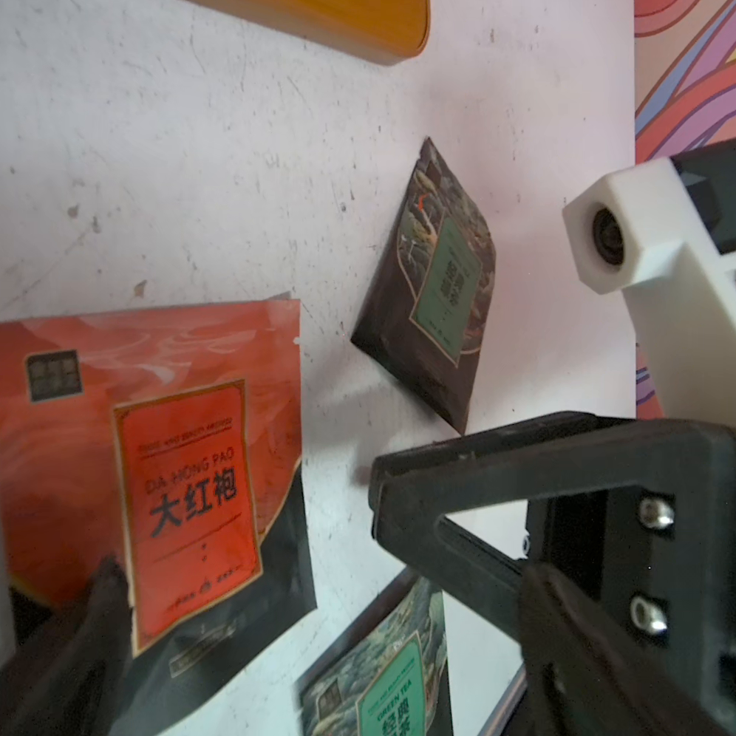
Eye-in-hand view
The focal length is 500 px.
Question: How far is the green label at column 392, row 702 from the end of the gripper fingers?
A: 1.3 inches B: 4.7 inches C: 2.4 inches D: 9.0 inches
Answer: B

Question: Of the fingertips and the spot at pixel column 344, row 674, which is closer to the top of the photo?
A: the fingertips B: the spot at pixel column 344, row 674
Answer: A

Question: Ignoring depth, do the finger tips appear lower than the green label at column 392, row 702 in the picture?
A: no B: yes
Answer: A

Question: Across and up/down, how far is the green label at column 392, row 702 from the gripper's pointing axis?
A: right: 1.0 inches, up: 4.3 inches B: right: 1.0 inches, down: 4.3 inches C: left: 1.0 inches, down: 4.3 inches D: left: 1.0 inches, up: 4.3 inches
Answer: B

